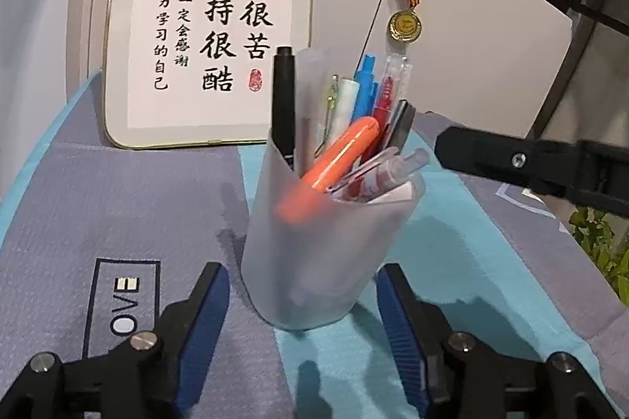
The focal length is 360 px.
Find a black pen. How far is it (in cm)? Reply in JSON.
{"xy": [284, 63], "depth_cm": 13.8}
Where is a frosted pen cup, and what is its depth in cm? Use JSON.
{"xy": [313, 249], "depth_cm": 15.2}
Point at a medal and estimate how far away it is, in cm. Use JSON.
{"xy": [405, 26], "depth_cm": 61.9}
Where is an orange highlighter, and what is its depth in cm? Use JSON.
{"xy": [336, 161], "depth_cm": 16.4}
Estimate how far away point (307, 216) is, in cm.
14.5
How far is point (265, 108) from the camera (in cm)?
32.7
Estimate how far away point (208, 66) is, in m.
0.29
